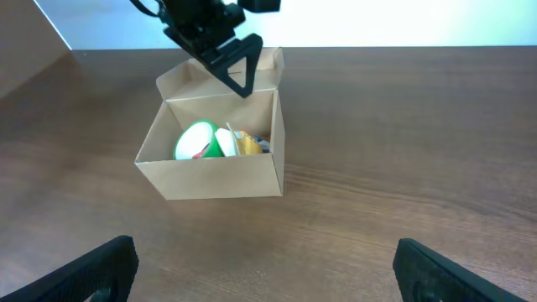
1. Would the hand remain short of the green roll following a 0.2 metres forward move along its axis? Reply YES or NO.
YES
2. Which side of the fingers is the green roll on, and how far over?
left by 0.112 metres
